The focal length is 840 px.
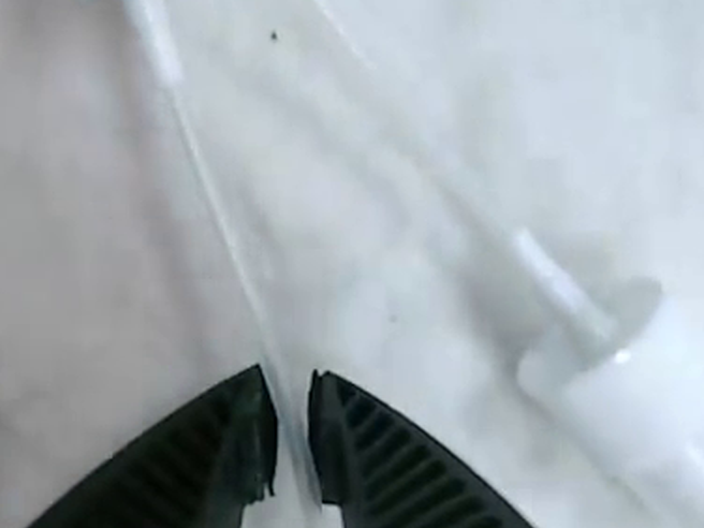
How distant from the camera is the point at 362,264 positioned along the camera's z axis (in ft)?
0.43

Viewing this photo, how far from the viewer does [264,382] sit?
0.430ft

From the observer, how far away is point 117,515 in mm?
99

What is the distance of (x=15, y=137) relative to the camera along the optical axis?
0.426 feet

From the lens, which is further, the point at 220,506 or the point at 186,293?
the point at 186,293

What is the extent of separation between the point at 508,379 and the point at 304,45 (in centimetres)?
6.1

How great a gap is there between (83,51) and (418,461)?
0.08 metres

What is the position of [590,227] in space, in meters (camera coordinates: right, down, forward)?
(0.037, -0.006, 0.131)

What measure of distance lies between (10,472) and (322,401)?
0.06 meters

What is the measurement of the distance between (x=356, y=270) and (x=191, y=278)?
2.6 cm

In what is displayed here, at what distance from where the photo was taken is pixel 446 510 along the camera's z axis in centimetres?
10.3

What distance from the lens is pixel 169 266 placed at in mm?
132

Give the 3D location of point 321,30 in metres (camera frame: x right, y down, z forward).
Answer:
(-0.005, -0.035, 0.128)

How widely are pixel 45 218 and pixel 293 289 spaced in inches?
1.57

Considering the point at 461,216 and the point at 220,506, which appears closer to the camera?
the point at 220,506

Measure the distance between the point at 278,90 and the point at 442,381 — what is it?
0.05m

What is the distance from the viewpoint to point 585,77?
0.421 feet

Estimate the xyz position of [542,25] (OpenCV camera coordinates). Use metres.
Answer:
(0.028, -0.035, 0.127)

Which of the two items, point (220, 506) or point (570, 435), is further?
point (570, 435)

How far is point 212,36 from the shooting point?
0.419 feet

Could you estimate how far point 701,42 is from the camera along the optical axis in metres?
0.13
